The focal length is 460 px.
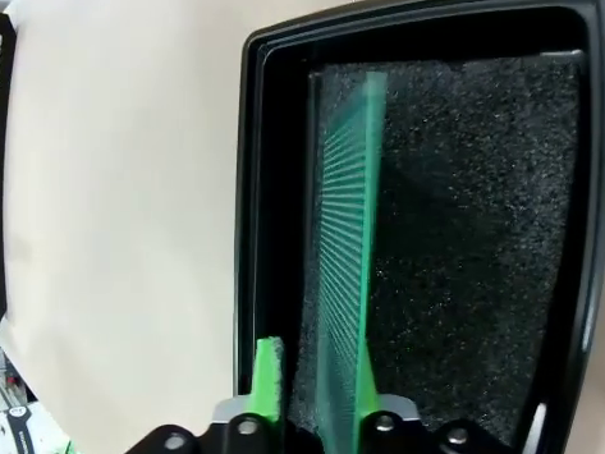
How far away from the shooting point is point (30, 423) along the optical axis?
72.6 cm

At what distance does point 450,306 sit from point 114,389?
0.311 metres

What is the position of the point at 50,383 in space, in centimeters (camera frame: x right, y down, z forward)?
(-30.6, 18.8, 48.0)

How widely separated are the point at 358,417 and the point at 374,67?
0.125 metres

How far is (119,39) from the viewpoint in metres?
0.321

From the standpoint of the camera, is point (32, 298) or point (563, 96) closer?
point (563, 96)

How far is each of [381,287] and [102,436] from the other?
0.357 m

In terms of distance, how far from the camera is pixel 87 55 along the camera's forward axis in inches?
14.27

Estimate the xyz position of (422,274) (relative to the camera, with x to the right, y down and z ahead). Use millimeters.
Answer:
(42, 17, 158)

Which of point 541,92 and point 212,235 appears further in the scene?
point 212,235

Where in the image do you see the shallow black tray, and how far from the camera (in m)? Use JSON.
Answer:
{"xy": [422, 14], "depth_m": 0.132}

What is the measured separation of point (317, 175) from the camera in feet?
0.620

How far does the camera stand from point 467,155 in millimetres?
144

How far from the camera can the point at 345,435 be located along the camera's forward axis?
113 mm

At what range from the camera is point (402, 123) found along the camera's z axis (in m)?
0.160

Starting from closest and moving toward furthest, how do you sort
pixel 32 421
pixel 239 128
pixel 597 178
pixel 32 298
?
1. pixel 597 178
2. pixel 239 128
3. pixel 32 298
4. pixel 32 421

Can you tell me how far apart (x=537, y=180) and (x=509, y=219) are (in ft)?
0.050

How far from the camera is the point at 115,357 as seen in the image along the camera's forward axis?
0.344 m
